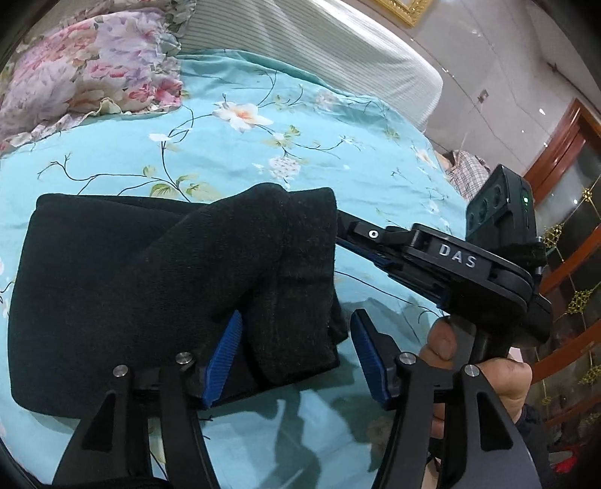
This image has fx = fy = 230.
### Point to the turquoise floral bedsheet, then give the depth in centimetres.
(225, 158), 27.2 centimeters

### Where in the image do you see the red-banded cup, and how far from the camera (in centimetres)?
Not visible

